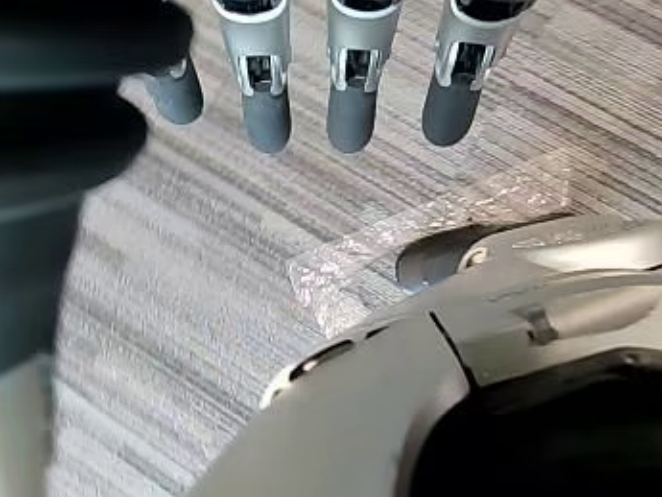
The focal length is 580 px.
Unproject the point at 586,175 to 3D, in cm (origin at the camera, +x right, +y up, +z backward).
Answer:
(23.6, 6.8, -55.4)

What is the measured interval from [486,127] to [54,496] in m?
0.610

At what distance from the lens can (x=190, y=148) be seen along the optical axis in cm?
61.2

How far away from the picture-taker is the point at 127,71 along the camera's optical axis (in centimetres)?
5.6

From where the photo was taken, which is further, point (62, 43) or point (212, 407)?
point (212, 407)

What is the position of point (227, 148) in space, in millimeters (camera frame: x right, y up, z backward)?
(-110, 105, -607)

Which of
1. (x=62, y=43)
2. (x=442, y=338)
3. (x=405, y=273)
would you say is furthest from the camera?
(x=405, y=273)

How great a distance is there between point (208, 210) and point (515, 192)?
12.13 inches

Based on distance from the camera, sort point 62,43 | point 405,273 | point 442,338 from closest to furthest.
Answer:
point 62,43
point 442,338
point 405,273

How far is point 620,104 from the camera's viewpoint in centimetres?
54.8

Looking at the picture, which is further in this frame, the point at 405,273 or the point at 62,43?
the point at 405,273

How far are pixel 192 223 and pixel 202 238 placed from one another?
0.020 metres

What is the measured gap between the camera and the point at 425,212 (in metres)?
0.574

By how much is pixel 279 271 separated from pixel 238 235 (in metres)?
0.058

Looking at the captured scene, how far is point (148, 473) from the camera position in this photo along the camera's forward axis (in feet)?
2.031

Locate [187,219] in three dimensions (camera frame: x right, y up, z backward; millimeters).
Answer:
(-154, 31, -612)

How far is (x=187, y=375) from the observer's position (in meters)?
0.611

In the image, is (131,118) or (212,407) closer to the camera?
(131,118)

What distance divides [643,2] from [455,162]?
21.5 centimetres

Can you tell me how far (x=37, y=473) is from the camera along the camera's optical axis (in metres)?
0.096

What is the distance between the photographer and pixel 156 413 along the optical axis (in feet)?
2.023

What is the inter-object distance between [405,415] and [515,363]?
0.185 ft

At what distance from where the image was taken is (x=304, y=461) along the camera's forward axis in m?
0.125
